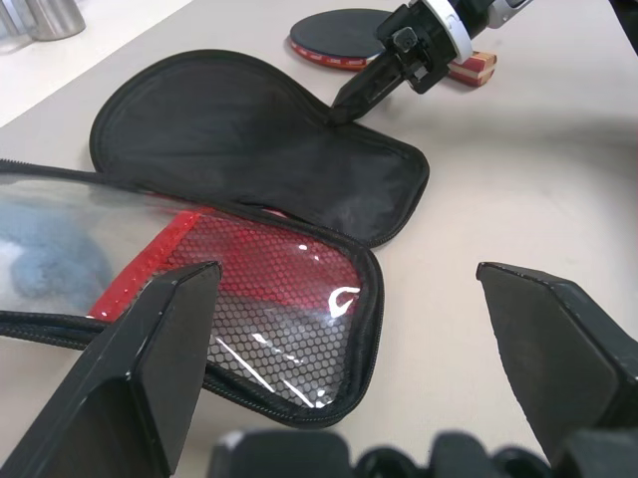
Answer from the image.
- What's the range from the camera to the point at (x=105, y=110) in centimeters? Digits only.
= 32.5
- Work out which of the point at (x=173, y=426) and the point at (x=343, y=138) is closer to the camera.
= point at (x=173, y=426)
- checking depth order, the point at (x=293, y=144) or the point at (x=436, y=208) nearer the camera?
= point at (x=436, y=208)
- How long would a straight line from the point at (x=293, y=144) to the point at (x=173, y=426) be in centimeters? Digits only.
= 27.7
- What distance separates the point at (x=216, y=155) from the camera in centimeters? Digits only.
= 30.7
